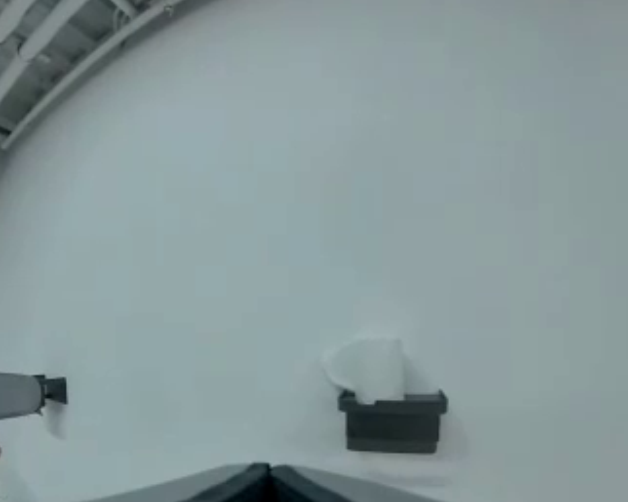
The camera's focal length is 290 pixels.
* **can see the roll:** yes
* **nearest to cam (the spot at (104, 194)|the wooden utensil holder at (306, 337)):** not in the image
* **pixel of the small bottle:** no small bottle visible
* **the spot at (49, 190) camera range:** 108.3 cm
